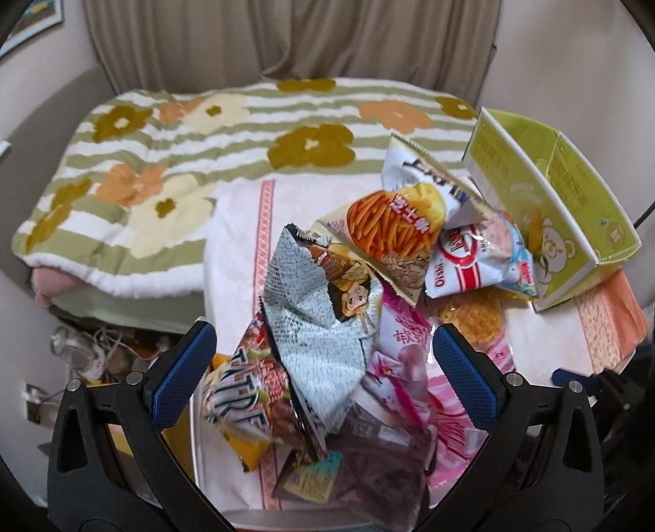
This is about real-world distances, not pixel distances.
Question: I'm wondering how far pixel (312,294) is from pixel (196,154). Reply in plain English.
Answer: Around 76.9 cm.

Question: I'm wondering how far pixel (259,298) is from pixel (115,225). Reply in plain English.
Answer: Around 52.9 cm.

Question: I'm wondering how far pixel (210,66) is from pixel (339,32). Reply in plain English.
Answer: Around 70.4 cm.

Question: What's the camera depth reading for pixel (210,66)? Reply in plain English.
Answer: Roughly 94.8 cm.

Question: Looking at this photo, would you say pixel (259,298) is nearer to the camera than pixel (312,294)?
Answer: nope

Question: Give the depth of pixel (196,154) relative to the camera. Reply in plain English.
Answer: Roughly 68.3 cm from the viewpoint.

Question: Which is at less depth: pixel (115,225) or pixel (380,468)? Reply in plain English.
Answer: Should be pixel (380,468).

